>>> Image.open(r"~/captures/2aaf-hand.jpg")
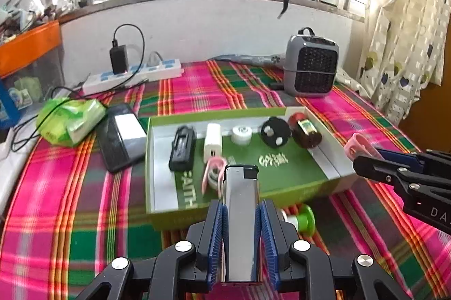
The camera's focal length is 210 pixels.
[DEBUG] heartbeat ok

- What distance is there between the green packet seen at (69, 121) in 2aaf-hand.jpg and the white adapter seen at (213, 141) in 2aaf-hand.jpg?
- Approximately 23.4cm.
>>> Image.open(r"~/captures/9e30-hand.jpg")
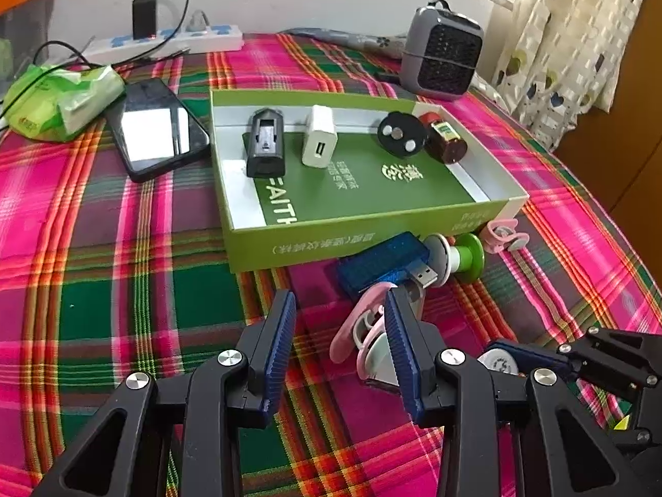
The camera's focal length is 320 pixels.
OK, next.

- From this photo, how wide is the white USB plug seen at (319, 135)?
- Approximately 2.4cm.
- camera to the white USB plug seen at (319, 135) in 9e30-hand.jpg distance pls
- Approximately 21.8cm.
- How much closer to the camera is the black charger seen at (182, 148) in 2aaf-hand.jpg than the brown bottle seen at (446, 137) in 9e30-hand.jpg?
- 4.2cm.
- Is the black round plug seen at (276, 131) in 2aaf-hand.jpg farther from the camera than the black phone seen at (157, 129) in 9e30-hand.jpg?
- Yes.
